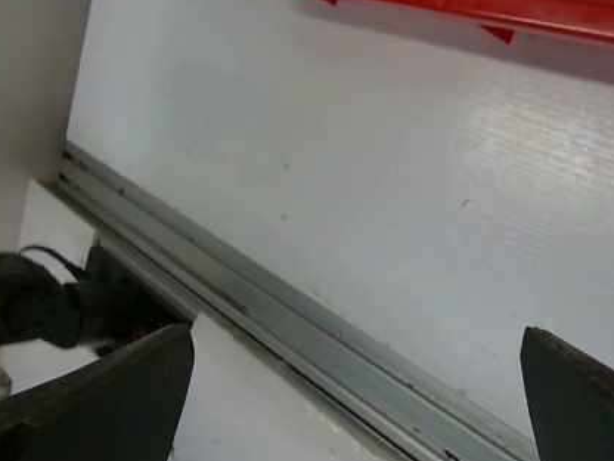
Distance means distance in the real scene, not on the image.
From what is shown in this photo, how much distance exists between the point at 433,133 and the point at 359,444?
21.1 centimetres

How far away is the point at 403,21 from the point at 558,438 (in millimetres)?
327

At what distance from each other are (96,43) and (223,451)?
48.0cm

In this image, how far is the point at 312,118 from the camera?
0.441 meters

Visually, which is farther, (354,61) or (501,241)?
(354,61)

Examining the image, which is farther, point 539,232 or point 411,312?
point 411,312

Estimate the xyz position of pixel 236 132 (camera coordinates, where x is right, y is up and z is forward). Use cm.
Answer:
(-5.8, 8.2, 50.6)

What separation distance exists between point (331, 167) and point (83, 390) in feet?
1.099

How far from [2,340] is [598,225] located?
18.14 inches

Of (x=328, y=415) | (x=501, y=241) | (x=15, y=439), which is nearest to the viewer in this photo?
(x=15, y=439)

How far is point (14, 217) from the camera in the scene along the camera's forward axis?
80.2 centimetres

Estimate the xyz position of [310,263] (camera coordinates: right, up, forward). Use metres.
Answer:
(0.004, -0.025, 0.435)

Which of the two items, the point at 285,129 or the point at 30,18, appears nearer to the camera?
the point at 285,129

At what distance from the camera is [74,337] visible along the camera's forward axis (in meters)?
0.532

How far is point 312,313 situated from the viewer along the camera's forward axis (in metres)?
0.438

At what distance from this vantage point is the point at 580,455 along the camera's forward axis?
0.098 meters

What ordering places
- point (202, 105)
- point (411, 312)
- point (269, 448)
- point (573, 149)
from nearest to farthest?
1. point (573, 149)
2. point (411, 312)
3. point (269, 448)
4. point (202, 105)

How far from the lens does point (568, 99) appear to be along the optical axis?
301 mm

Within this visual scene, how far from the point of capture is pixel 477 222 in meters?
0.336

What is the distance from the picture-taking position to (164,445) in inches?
5.29

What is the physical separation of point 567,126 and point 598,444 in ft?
0.808

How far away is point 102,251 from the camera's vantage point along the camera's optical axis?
64.5 centimetres

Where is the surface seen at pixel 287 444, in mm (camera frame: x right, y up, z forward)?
(-15, -161, 434)
